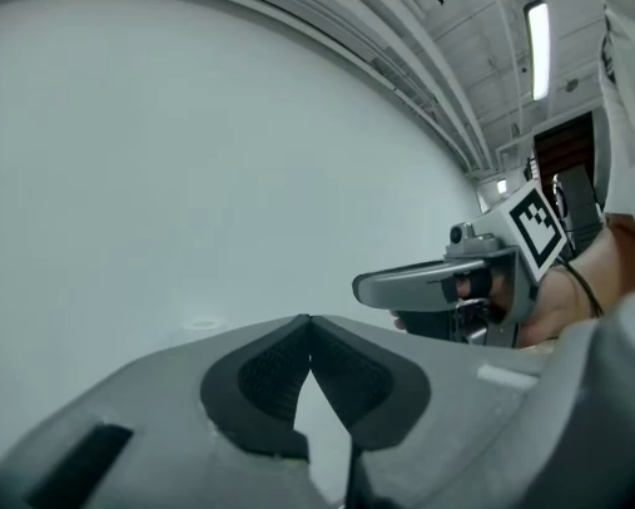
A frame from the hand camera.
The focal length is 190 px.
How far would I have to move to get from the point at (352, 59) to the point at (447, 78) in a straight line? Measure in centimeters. 76.4 centimeters.
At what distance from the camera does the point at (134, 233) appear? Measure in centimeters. 29.0 centimeters.
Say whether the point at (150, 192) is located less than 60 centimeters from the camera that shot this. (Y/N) Y.
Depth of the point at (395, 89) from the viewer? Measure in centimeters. 97.9 centimeters.
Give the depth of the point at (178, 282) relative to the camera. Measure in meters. 0.339 meters.
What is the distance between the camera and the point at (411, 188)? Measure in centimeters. 103.2 centimeters.
